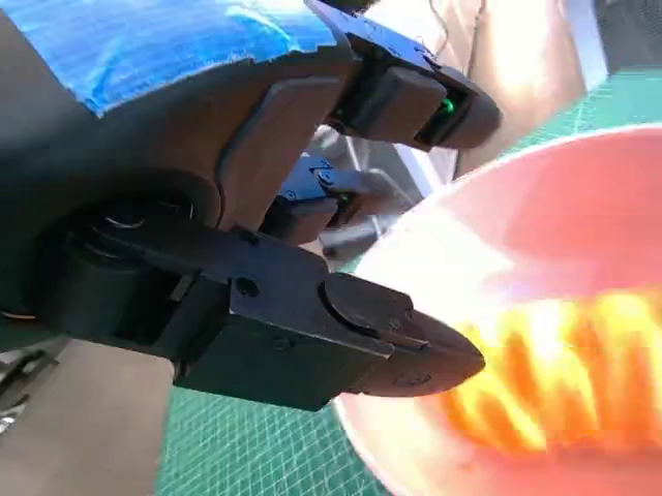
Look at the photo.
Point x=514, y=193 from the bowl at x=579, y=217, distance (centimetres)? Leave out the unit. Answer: 3.8
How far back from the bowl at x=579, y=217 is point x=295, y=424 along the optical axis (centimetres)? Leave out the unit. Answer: 8.4
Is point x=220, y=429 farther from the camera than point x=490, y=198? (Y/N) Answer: Y.
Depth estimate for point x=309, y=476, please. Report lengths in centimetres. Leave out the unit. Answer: 26.9
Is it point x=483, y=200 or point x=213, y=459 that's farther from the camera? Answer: point x=213, y=459
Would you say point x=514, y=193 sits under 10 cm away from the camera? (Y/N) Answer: N.
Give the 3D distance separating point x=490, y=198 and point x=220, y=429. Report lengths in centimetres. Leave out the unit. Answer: 29.2
